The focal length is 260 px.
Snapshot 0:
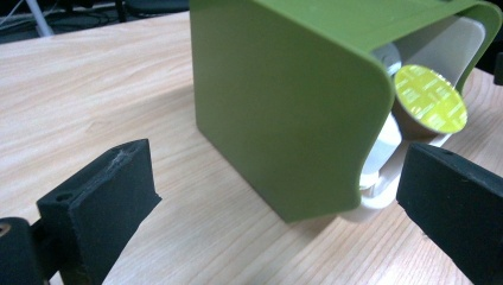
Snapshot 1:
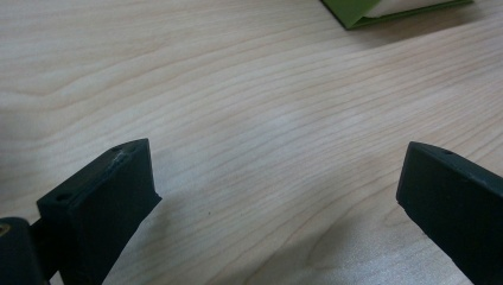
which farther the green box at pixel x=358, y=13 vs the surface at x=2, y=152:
The green box at pixel x=358, y=13.
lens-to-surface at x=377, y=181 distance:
4.8in.
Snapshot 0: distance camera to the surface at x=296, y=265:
6.4in.
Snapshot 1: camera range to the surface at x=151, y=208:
3.8in.
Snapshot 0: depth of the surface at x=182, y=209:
7.1in.
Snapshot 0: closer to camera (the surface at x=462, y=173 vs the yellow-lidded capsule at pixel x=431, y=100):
The surface at x=462, y=173.
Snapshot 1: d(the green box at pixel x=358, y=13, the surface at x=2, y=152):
7.7in.
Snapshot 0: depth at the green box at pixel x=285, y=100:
5.1in.
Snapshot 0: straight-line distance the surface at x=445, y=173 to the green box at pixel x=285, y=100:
3.0in.
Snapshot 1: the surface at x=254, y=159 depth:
4.7in.
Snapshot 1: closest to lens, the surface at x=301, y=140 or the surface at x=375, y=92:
The surface at x=301, y=140.
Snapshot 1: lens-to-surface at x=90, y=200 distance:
2.4in.
